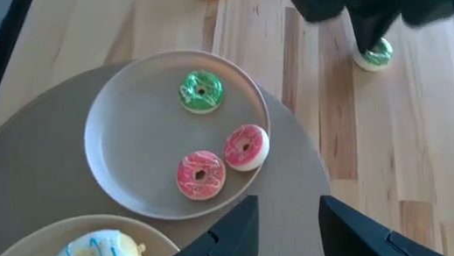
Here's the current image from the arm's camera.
To grasp the tiny green donut seen at column 202, row 92, the gripper must open about 0.048 m.
The white-iced donut seen at column 105, row 248 lies at roughly 0.225 m from the camera.
As the crow flies, the white-iced donut seen at column 105, row 248 to the pink-iced donut seen at column 202, row 173 is 0.106 m.
The breadth of the pink-iced donut seen at column 202, row 173 is about 0.047 m.
